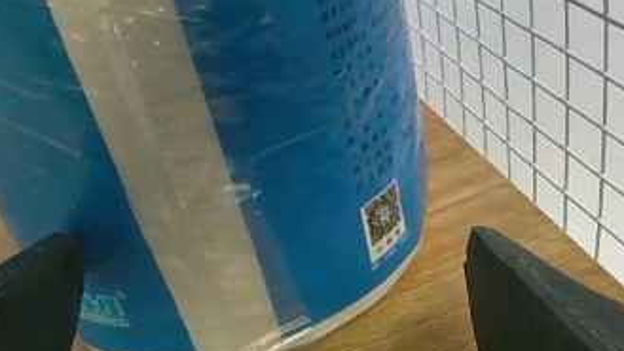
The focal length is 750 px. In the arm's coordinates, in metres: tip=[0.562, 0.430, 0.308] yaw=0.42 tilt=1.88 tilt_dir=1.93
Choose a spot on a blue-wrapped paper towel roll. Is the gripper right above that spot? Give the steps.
Blue-wrapped paper towel roll: at (158, 42)
Where the gripper would land: (270, 250)
Error right in the image: about -0.008 m
Error up in the image: about -0.003 m
Image right, in the arm's axes = (cos(yaw), sin(yaw)) = (cos(0.42), sin(0.42)) = (0.913, 0.408)
Image up, in the arm's axes = (-sin(yaw), cos(yaw)) = (-0.408, 0.913)
Move = error right * image right + error up * image up = -0.008 * (0.913, 0.408) + (-0.003) * (-0.408, 0.913) = (-0.006, -0.006) m
Target = tip + move = (0.562, 0.430) + (-0.006, -0.006) = (0.556, 0.424) m
Length of the move = sqrt((-0.006)^2 + (-0.006)^2) = 0.008 m
Lined up (within 0.02 m)? 0.008 < 0.02, so yes
